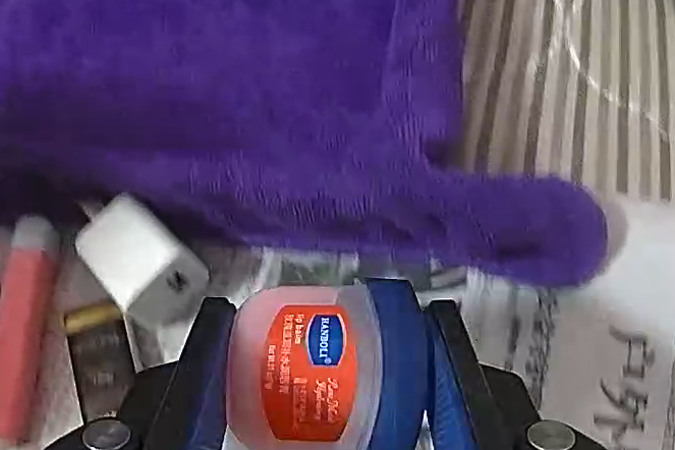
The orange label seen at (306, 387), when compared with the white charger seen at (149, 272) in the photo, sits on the right.
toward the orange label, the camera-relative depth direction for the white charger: closer
